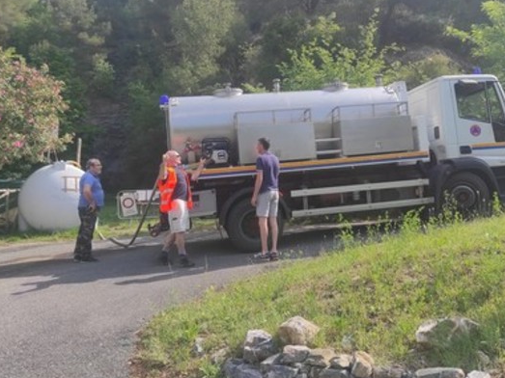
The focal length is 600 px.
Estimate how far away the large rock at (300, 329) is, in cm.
497.3
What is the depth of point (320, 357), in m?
4.625
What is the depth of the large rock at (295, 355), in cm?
470.7
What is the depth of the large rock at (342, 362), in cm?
453.1
